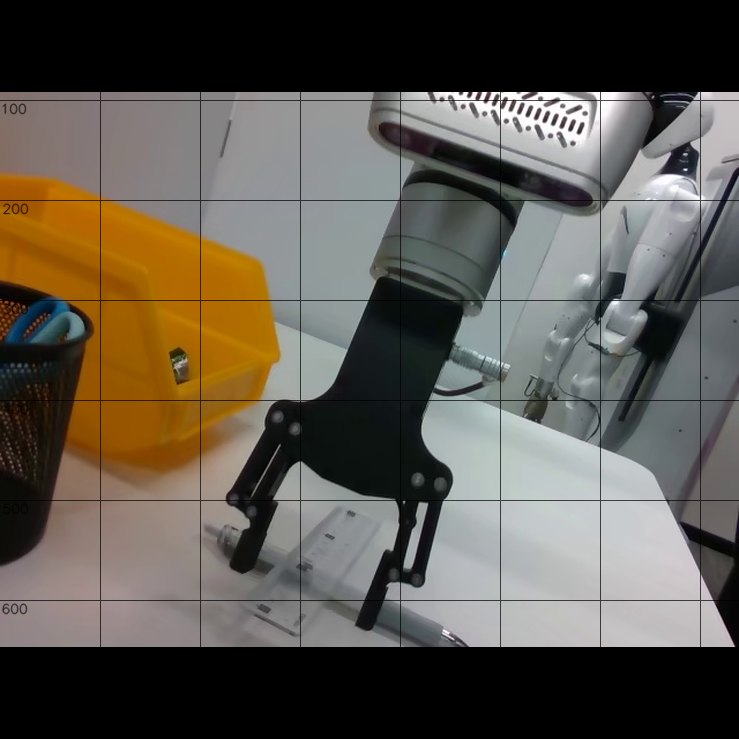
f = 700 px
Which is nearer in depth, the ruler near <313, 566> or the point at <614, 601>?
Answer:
The nearer one is the ruler near <313, 566>.
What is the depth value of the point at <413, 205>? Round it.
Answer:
That's 28 centimetres.
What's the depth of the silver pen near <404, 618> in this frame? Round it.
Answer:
35 centimetres from the camera.
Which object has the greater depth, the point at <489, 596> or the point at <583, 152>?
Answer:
I'd go with the point at <489, 596>.
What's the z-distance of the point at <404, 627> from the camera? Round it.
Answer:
About 35 centimetres.
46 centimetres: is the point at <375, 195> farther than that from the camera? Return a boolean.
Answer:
true
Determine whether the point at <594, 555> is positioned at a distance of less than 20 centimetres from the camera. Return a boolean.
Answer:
false
